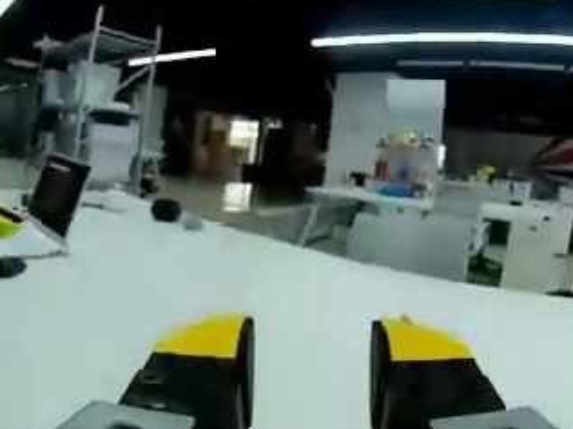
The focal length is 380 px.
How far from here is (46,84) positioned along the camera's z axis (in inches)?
118.65

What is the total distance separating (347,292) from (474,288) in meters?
0.394

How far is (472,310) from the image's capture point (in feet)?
2.849

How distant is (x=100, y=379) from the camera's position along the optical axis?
47.5 centimetres

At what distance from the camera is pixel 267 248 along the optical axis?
1.366 metres

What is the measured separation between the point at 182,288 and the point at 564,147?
5.422m

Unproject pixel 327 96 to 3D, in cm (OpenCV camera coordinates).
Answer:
(59.9, -173.1, 543.0)

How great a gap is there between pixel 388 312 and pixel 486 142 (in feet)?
15.946

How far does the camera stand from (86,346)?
1.796 ft

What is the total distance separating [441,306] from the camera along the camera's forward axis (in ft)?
2.952

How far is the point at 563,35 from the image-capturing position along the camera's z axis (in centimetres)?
274.4

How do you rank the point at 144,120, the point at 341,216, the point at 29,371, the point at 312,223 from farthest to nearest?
the point at 341,216 → the point at 312,223 → the point at 144,120 → the point at 29,371

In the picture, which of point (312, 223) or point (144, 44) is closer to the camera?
point (144, 44)

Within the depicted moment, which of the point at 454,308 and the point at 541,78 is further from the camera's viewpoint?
the point at 541,78

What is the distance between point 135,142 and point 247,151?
120.73 inches

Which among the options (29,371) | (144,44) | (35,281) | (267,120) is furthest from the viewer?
(267,120)

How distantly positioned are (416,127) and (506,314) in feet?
11.853

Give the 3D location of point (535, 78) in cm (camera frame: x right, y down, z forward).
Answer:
(353.9, -178.1, 432.9)

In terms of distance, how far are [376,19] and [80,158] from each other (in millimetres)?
3111

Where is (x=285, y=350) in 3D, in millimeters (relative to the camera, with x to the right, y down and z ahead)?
(-4, 248, 664)

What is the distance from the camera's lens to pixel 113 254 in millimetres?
1028

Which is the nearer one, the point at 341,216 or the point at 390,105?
the point at 390,105

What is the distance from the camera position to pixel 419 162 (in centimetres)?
403.6
